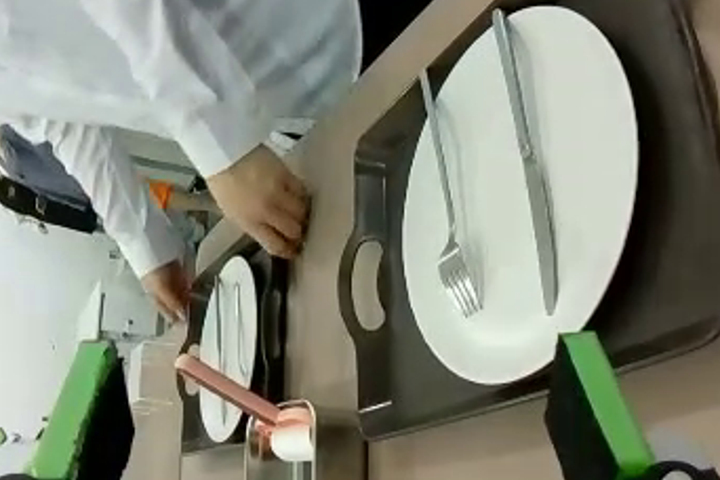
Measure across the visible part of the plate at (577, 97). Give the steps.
Actual span ≈ 25.5 cm
Edges: (489, 384), (552, 6)
Span in pixels = √((552 - 489)² + (384 - 6)²) = 383 px
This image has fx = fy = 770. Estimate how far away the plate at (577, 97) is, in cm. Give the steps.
Depth = focal length × actual span / span in pixels = 770 × 25.5 / 383 = 51.3 cm
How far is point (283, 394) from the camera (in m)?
0.855
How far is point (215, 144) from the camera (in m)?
0.778
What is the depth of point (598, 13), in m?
0.482
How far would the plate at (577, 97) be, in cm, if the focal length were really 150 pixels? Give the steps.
Depth = focal length × actual span / span in pixels = 150 × 25.5 / 383 = 10.0 cm
